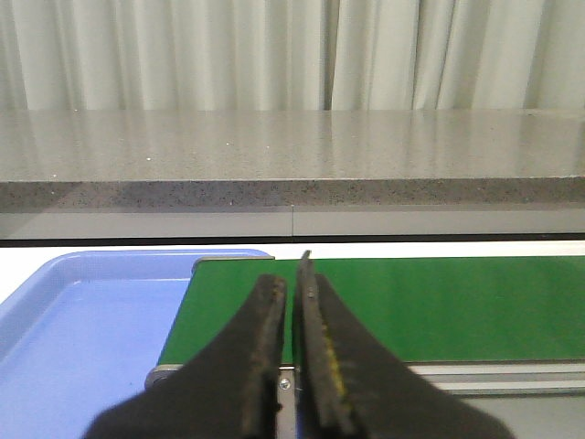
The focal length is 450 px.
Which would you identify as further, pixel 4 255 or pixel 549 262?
pixel 4 255

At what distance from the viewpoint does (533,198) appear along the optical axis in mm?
602

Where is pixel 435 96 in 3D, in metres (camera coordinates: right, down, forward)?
(0.327, -0.236, 1.036)

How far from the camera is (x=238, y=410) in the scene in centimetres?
6.0

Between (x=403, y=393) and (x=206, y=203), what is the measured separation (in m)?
0.559

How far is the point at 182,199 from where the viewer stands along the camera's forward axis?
0.604 m

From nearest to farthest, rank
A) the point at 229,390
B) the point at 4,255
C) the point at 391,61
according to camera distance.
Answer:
the point at 229,390 < the point at 4,255 < the point at 391,61

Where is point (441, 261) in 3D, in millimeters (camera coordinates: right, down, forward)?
(143, 59, 431)

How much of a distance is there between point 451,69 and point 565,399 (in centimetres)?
83.8

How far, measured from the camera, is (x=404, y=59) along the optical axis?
1.011 m

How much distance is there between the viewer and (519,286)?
0.387m

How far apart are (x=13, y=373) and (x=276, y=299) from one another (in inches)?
15.11

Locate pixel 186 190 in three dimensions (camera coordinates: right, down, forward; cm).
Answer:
(-14.3, -1.1, 59.7)

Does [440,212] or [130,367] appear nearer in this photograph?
[130,367]

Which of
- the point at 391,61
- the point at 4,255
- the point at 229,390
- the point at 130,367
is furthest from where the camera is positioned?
the point at 391,61

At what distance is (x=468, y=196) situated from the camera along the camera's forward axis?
0.600 meters

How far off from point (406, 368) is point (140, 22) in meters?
1.045

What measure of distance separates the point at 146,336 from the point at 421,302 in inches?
10.07

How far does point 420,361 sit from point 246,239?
1.224 feet

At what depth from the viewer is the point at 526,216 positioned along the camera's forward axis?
2.021 feet

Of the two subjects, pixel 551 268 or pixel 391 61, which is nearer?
pixel 551 268

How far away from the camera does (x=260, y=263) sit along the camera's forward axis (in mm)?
430

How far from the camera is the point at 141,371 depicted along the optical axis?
15.08 inches
